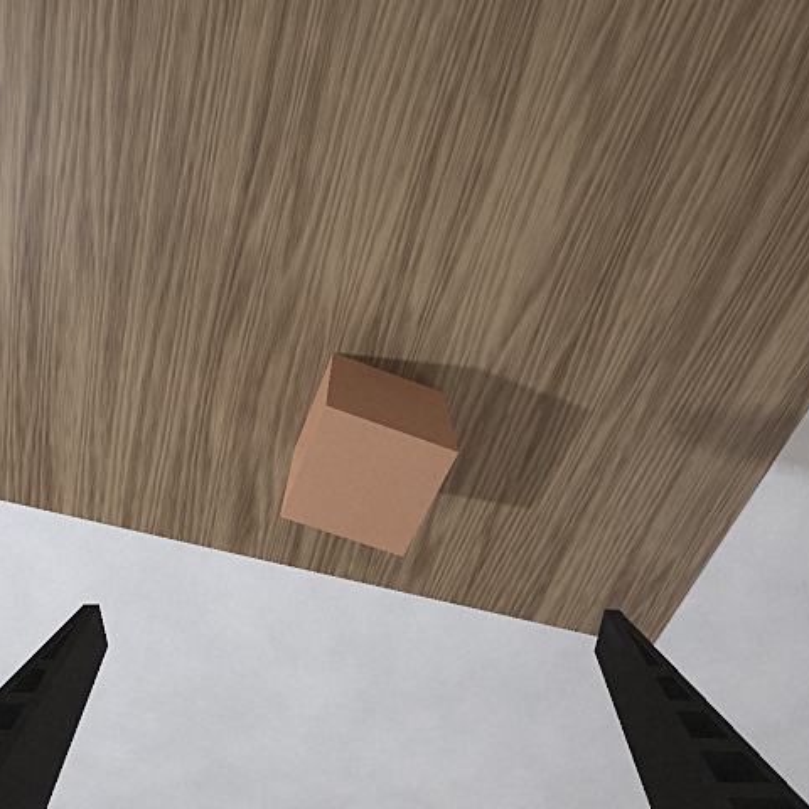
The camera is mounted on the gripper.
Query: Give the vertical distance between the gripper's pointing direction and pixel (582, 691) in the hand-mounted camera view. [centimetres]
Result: 16.9 cm down.
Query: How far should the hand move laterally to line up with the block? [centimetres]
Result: 0.6 cm to the right.
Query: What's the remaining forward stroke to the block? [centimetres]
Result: 8.3 cm.
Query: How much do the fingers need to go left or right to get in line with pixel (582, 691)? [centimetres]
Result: 11.2 cm to the right.
